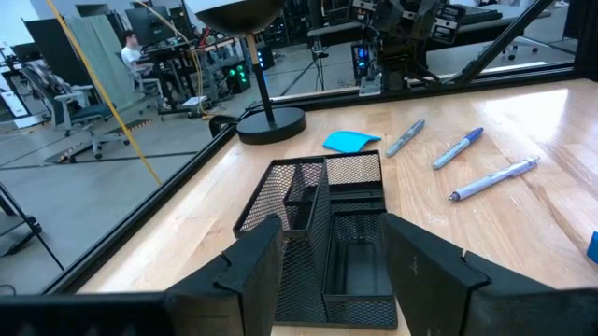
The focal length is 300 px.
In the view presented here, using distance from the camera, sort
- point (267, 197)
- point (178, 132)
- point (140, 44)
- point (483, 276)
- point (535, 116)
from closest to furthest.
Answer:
point (483, 276) → point (267, 197) → point (535, 116) → point (178, 132) → point (140, 44)

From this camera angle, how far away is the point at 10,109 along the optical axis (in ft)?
17.57

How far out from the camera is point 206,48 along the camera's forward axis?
4.65m

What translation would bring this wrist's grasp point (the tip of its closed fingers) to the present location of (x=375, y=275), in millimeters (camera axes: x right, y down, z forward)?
(58, 79, 172)

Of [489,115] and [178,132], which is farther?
[178,132]

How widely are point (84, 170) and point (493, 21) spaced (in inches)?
159.15

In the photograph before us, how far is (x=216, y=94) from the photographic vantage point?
497.1cm

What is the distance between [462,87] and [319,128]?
33.6cm

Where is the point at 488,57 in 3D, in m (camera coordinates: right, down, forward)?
(0.396, -0.242, 0.636)

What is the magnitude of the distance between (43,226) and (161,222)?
2.81 m

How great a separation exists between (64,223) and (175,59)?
313.0cm

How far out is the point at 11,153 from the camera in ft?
15.00

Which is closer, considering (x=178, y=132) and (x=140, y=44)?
(x=178, y=132)

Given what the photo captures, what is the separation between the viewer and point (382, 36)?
641mm

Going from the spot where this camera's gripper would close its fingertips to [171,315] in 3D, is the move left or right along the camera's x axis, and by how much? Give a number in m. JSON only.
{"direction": "left", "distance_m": 0.025}

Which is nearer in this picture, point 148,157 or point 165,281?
point 165,281

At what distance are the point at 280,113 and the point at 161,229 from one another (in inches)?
15.16

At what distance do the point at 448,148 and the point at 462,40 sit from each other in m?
0.86

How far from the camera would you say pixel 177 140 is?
3.78m

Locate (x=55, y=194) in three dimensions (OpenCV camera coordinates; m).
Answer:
(-2.479, 0.236, 3.016)

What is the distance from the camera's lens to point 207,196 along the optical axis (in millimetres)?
477

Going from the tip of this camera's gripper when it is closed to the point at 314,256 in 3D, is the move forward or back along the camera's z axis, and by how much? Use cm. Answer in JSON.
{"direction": "forward", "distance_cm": 12.2}

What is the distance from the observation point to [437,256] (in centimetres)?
7.1

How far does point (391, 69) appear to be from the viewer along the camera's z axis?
690 millimetres

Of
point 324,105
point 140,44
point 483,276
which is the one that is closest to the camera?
point 483,276

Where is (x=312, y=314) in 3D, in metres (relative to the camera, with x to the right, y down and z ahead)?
(0.009, 0.120, 0.253)

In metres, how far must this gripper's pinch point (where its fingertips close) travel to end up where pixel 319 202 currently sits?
0.16
